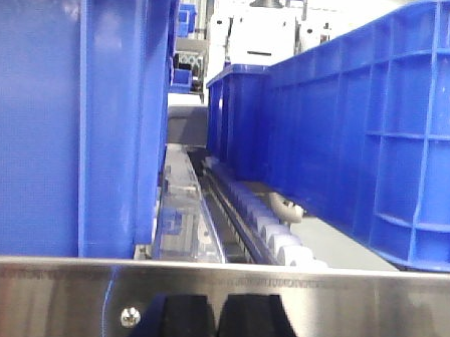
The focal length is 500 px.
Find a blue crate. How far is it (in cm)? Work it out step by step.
Location: (404, 129)
Edges: (398, 9), (398, 263)
Size in the image = 263 - 9 = 254 px
Physical size ≈ 15.9 cm
Depth = focal length × physical size / size in the image = 500 × 15.9 / 254 = 31.3 cm
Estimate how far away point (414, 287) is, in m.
0.237
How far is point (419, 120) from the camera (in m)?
0.298
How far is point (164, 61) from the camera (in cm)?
27.0
